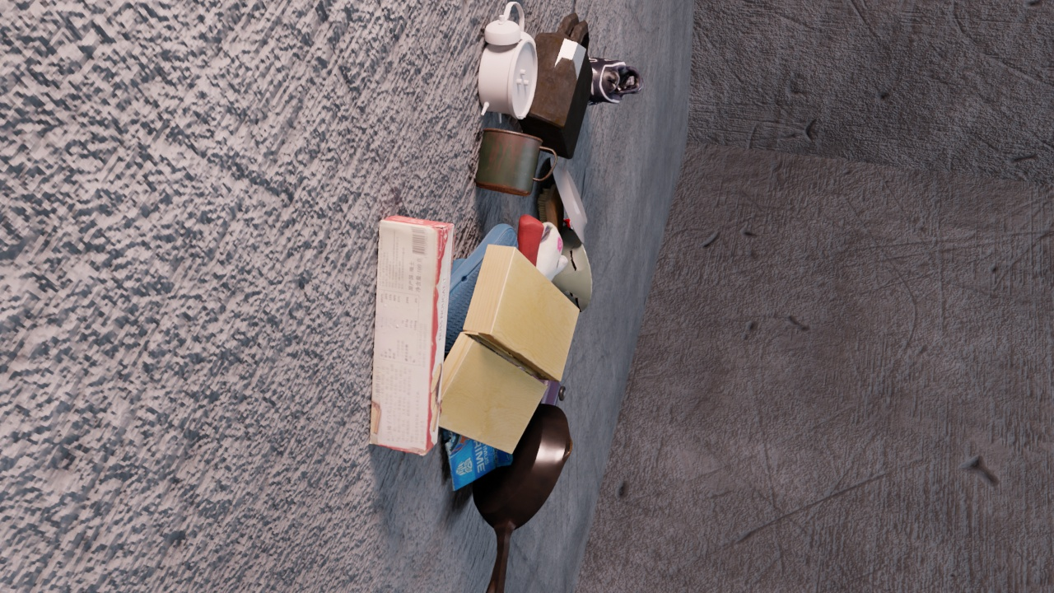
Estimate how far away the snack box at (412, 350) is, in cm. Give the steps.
Opposite edges: (417, 219), (403, 451)
Real span ≈ 26.7 cm
Apparent span = √((417 - 403)² + (451 - 219)²) = 232 px
Focal length ≈ 760 px
Distance = focal length · real span / apparent span = 760 · 26.7 / 232 = 87.5 cm
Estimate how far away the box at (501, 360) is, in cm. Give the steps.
Opposite edges: (518, 250), (450, 431)
Real span ≈ 27.6 cm
Apparent span = √((518 - 450)² + (431 - 250)²) = 193 px
Distance = focal length · real span / apparent span = 760 · 27.6 / 193 = 108.7 cm
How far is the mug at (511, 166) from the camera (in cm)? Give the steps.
Opposite edges: (478, 154), (554, 169)
Real span ≈ 10.9 cm
Apparent span = √((554 - 478)² + (169 - 154)²) = 77 px
Distance = focal length · real span / apparent span = 760 · 10.9 / 77 = 107.6 cm
